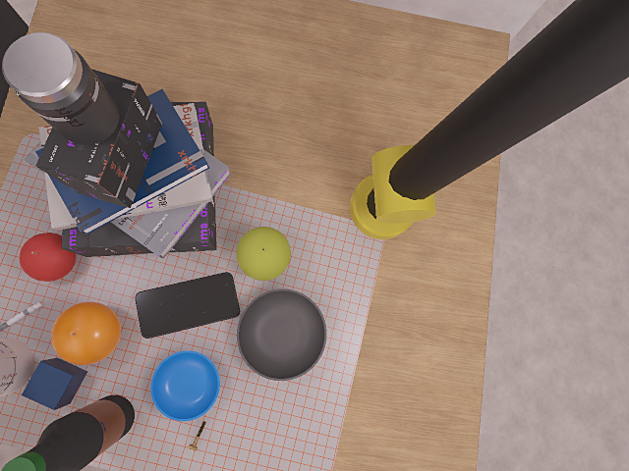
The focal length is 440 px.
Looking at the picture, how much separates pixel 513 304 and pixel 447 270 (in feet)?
3.65

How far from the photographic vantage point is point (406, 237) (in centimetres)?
69.8

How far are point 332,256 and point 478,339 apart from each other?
258 mm

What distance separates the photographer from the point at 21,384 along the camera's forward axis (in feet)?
1.95

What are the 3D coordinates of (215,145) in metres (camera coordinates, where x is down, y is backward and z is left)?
(-0.142, -0.697, 0.156)

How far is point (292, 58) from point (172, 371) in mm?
529

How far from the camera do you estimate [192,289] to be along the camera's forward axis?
644mm

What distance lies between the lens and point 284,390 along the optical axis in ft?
2.09

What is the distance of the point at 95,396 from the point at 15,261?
22.8cm

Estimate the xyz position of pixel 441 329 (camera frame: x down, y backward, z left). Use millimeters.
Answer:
(144, -676, -196)

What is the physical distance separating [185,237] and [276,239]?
0.12m

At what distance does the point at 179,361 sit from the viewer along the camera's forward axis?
62.4 cm

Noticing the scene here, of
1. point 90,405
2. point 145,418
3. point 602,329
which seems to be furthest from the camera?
point 602,329

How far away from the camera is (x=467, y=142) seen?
1.278 feet

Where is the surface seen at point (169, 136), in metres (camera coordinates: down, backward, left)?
(-0.124, -0.553, 0.182)

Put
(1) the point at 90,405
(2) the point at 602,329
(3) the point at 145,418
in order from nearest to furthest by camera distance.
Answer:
(1) the point at 90,405
(3) the point at 145,418
(2) the point at 602,329

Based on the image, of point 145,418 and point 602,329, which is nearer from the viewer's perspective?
point 145,418

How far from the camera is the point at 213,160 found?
585 millimetres

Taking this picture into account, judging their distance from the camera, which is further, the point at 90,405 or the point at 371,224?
the point at 371,224

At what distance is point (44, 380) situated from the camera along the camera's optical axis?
568 mm

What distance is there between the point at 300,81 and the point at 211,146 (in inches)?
7.46

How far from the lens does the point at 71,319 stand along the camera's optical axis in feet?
1.84

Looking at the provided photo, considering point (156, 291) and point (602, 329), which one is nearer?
point (156, 291)
